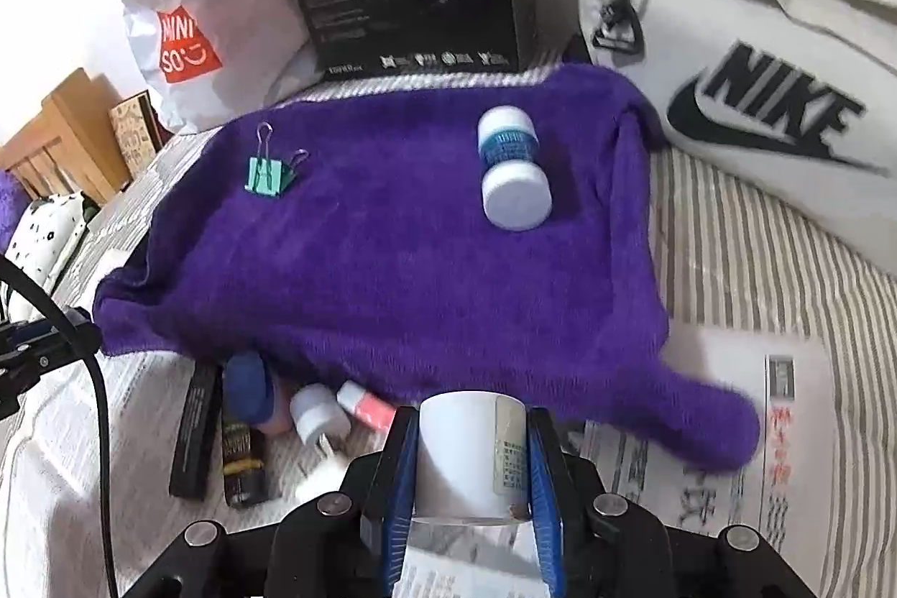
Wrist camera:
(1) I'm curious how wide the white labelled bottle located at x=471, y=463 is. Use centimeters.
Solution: Roughly 2.5 cm.
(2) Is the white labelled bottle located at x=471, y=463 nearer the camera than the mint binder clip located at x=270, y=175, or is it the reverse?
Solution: Pretty sure it's the white labelled bottle.
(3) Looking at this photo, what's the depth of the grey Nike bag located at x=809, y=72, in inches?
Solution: Its depth is about 6.1 in.
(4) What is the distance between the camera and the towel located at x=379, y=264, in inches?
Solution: That's 9.4 in.
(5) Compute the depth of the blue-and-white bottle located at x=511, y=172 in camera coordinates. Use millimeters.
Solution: About 214 mm.
